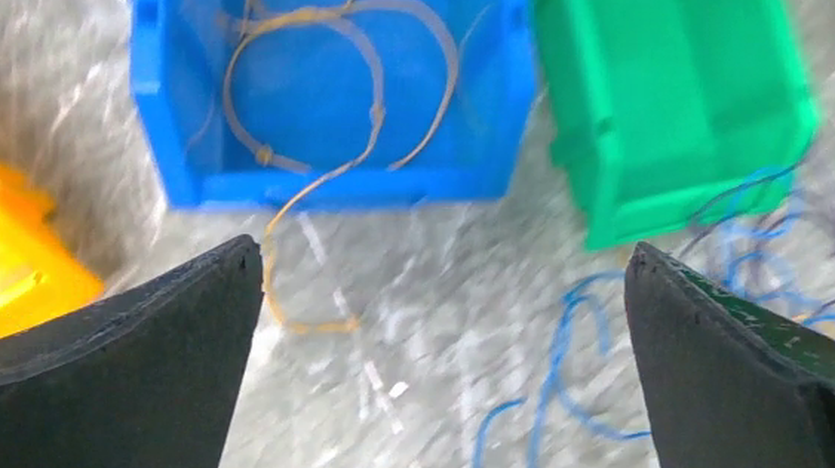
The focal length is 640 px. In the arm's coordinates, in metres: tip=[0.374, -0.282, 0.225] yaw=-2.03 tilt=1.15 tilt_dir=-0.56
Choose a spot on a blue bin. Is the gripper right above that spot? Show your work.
Blue bin: pixel (303, 80)
Spot straight below the gripper: (374, 300)
Offset right in the picture: about -0.044 m
Offset up in the picture: about 0.116 m
Picture right, in the arm's axes = (cos(yaw), sin(yaw)) = (cos(-2.03), sin(-2.03)) = (-0.443, -0.896)
Picture up, in the arm's axes = (-sin(yaw), cos(yaw)) = (0.896, -0.443)
Move = offset right * picture right + offset up * picture up = -0.044 * (-0.443, -0.896) + 0.116 * (0.896, -0.443) = (0.123, -0.012) m
New position = tip + move = (0.374, -0.282) + (0.123, -0.012) = (0.497, -0.294) m
Distance to move = sqrt(0.123^2 + (-0.012)^2) = 0.124 m
Lined up (within 0.02 m)? 0.124 >= 0.02, so no
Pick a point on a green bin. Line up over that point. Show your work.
Green bin: pixel (682, 102)
Spot straight below the gripper: (374, 300)
Offset right in the picture: about 0.182 m
Offset up in the picture: about 0.124 m
Picture right, in the arm's axes = (cos(yaw), sin(yaw)) = (cos(-2.03), sin(-2.03)) = (-0.443, -0.896)
Picture up, in the arm's axes = (-sin(yaw), cos(yaw)) = (0.896, -0.443)
Move = offset right * picture right + offset up * picture up = 0.182 * (-0.443, -0.896) + 0.124 * (0.896, -0.443) = (0.030, -0.218) m
New position = tip + move = (0.374, -0.282) + (0.030, -0.218) = (0.404, -0.500) m
Distance to move = sqrt(0.030^2 + (-0.218)^2) = 0.220 m
Lined up before moving (within 0.02 m)? 0.220 >= 0.02, so no
